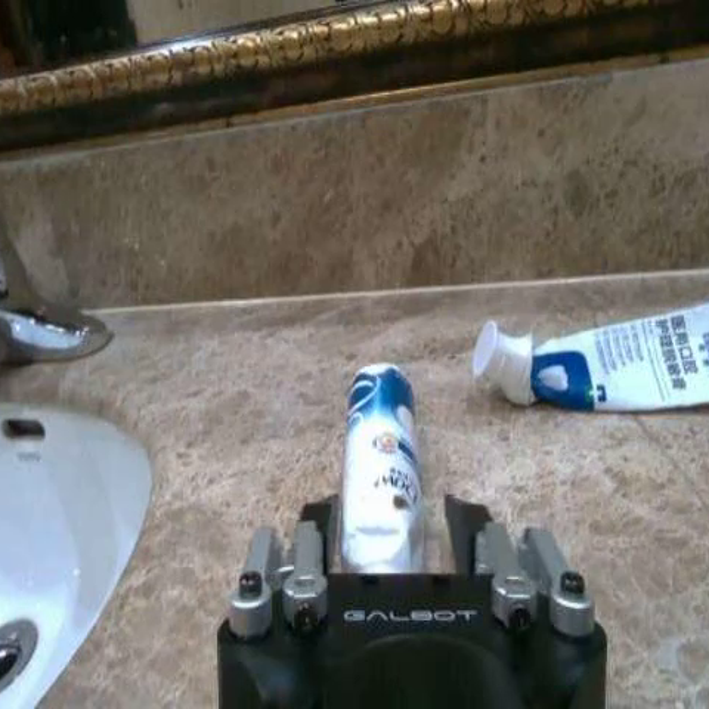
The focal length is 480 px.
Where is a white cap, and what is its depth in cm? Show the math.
Pixel: (511, 368)
Edges: (473, 363), (531, 363)
Span in the image = 531 − 473 = 58 px
Real span ≈ 3.4 cm
Distance = focal length × real span ÷ span in the image = 480 × 3.4 ÷ 58 = 28.1 cm
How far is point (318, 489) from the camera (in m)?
0.268
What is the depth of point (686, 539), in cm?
21.1
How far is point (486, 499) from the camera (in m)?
0.245
